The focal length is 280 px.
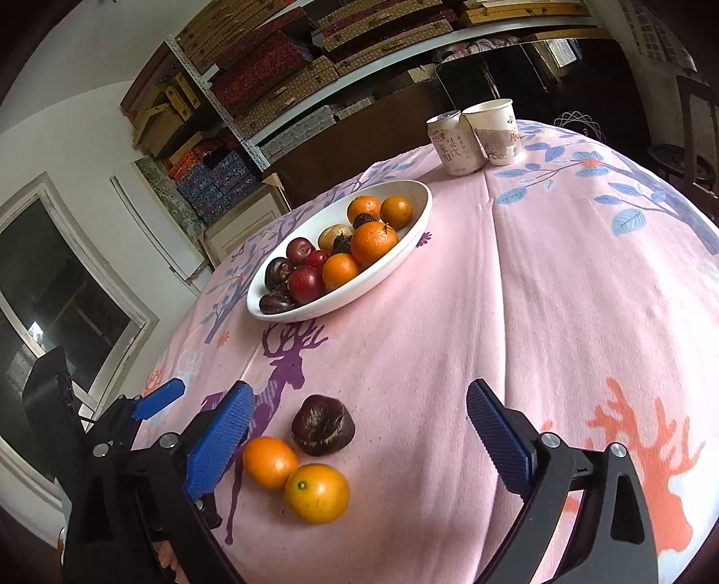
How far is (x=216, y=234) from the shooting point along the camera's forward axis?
4.500ft

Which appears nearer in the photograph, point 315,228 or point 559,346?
point 559,346

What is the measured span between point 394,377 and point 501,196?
22.0 centimetres

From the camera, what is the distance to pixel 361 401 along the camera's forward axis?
0.591 feet

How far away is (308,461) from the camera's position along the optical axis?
16.2cm

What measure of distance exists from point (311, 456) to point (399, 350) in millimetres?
97

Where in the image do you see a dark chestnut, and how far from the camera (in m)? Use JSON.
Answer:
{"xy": [322, 424], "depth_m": 0.157}

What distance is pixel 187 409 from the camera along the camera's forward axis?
291 mm

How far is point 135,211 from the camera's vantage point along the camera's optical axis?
1.07 metres

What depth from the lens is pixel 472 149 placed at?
1.034 feet

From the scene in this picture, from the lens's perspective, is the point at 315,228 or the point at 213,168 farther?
the point at 213,168

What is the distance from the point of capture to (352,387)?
0.632ft

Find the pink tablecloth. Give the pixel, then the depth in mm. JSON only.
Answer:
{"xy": [561, 291], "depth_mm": 145}

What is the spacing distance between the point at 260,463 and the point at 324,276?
6.75 inches

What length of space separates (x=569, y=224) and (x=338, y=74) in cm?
114.6

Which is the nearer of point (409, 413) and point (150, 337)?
point (409, 413)

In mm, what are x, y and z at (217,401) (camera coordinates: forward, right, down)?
(267, -161, 106)

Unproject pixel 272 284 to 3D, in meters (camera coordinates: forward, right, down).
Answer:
(0.320, -0.107, -0.027)

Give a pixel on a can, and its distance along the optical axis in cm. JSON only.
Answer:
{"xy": [453, 144], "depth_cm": 31.1}

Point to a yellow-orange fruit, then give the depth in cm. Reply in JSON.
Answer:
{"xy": [316, 493], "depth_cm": 11.1}

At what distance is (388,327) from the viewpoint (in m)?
0.22
